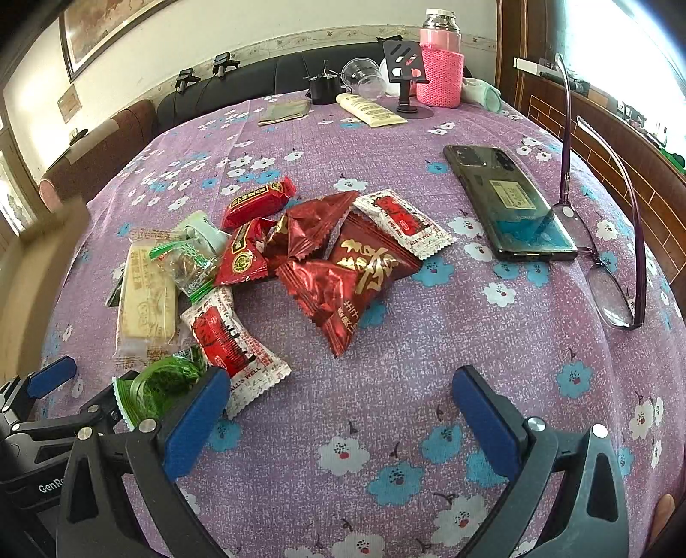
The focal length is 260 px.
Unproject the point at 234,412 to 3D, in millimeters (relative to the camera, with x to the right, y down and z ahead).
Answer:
(-52, 58, 110)

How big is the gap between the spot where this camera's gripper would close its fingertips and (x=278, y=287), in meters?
0.060

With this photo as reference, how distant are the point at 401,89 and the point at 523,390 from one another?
0.414 m

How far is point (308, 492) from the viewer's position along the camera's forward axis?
0.087 m

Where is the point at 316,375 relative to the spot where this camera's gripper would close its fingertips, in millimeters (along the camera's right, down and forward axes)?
(-13, 4, -9)

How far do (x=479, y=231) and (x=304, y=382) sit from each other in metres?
0.150

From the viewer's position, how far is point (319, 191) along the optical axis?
209mm

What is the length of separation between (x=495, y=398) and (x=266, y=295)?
12.9cm

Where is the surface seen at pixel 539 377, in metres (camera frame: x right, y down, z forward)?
(0.099, 0.043, 0.100)

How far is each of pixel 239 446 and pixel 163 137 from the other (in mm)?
721

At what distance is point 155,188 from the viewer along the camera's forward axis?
0.913 ft

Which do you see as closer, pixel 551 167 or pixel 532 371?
pixel 532 371

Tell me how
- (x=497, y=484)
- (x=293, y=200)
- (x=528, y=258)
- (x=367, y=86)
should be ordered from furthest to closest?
(x=367, y=86)
(x=293, y=200)
(x=528, y=258)
(x=497, y=484)

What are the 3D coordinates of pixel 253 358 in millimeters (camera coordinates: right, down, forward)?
(-41, 31, 115)

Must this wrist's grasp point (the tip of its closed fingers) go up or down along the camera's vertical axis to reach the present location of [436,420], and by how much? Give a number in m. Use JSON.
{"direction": "down", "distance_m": 0.020}

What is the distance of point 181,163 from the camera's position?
0.320m

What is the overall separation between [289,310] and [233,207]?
0.105m

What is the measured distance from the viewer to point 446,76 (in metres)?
0.284

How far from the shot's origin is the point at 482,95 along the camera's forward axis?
0.979 feet

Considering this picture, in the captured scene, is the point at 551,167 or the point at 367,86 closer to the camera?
the point at 551,167

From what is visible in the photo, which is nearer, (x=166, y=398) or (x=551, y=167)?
(x=166, y=398)

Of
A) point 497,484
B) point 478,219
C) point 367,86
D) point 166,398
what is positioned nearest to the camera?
point 497,484

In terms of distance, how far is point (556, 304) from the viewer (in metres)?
0.121

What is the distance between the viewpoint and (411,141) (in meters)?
0.250

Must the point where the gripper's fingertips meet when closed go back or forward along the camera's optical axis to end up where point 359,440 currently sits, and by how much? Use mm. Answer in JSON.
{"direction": "back", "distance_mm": 30}

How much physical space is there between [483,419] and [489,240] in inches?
4.93

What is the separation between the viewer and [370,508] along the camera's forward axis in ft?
0.262
